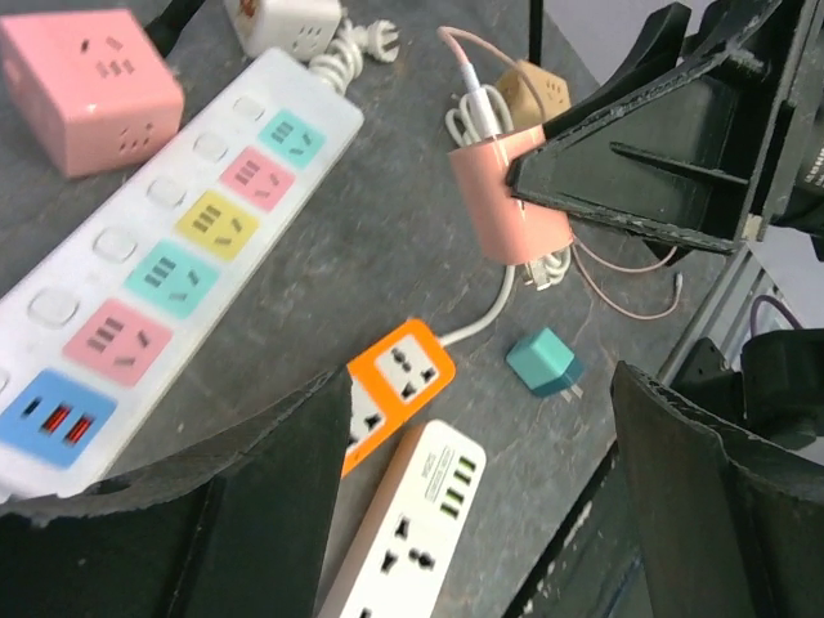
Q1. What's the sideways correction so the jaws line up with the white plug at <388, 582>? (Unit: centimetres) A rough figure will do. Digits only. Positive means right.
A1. -5

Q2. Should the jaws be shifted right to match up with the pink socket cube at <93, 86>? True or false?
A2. False

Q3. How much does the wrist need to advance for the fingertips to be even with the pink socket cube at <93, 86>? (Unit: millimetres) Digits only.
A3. 180

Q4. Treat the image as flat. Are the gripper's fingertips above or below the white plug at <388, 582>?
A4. Above

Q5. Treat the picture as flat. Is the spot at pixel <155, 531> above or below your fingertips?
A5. Below

